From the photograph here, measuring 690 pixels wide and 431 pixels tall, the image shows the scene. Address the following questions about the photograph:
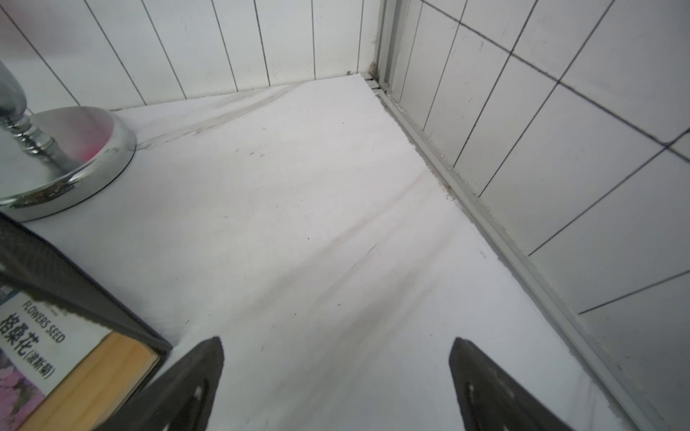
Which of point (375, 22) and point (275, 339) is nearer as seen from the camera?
point (275, 339)

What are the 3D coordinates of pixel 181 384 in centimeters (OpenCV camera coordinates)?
(-4.6, 4.6, 7.1)

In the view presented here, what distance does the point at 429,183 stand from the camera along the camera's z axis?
10.38 inches

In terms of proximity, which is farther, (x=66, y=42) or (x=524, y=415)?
(x=66, y=42)

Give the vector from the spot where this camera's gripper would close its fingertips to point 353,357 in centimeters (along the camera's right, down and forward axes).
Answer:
(1.0, 3.8, 6.6)

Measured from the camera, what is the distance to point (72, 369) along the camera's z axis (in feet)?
0.48

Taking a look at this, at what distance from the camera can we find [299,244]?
21.0 centimetres

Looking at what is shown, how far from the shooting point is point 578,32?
0.19 metres

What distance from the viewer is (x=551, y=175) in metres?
0.23

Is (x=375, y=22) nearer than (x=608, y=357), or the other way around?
(x=608, y=357)

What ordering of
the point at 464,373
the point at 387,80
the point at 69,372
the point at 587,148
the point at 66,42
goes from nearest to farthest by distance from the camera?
1. the point at 464,373
2. the point at 69,372
3. the point at 587,148
4. the point at 66,42
5. the point at 387,80

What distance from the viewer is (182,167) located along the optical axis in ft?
0.87

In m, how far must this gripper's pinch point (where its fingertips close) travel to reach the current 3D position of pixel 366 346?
0.08

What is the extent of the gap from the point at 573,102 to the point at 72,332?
16.35 inches

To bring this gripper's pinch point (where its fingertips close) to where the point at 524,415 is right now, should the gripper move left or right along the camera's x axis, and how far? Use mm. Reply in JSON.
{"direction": "right", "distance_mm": 47}

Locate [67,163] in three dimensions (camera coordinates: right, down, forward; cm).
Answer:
(-26.0, -4.7, 23.2)

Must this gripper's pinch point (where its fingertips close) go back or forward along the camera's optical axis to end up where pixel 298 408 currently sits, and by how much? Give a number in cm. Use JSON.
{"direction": "forward", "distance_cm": 5.0}

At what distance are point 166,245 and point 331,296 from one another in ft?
0.48

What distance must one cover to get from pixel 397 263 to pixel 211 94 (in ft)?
1.19

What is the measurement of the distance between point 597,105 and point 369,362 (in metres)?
0.25

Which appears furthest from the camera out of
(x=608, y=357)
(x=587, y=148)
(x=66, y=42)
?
(x=66, y=42)

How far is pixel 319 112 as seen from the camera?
13.23 inches

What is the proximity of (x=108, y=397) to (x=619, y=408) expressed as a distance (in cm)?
31.2

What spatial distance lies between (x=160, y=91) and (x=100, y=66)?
0.06m

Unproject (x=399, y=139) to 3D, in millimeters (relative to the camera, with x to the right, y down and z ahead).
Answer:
(80, -91, 308)

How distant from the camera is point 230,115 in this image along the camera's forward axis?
328 millimetres

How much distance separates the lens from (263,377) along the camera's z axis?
0.504ft
